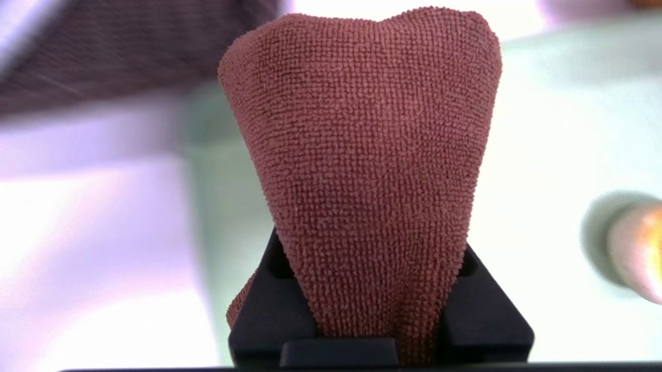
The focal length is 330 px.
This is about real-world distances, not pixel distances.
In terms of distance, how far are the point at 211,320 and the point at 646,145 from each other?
1.124 ft

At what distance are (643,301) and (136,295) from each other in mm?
370

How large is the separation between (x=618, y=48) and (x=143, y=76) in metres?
0.348

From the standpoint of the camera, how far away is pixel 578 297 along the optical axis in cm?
23.7

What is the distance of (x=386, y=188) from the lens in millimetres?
65

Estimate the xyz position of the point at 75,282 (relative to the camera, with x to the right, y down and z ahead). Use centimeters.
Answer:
(-19.5, 7.2, 25.2)

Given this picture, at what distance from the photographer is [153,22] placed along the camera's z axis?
0.799 ft

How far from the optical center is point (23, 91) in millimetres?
249

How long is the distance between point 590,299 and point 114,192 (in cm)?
36.1

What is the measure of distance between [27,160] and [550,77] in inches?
15.83

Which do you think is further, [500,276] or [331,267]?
[500,276]

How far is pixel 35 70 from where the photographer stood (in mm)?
248

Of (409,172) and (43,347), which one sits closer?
(409,172)

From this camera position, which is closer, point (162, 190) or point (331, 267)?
point (331, 267)

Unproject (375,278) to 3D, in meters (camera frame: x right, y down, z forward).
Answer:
(0.009, 0.018, 0.067)

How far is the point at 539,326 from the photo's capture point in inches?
9.35

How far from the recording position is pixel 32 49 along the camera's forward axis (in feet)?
0.816

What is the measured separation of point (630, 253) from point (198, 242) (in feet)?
0.964

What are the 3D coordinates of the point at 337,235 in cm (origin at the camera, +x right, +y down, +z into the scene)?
(0.1, 0.9, 6.5)

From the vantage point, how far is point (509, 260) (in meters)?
0.240

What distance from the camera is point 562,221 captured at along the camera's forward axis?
0.785 feet
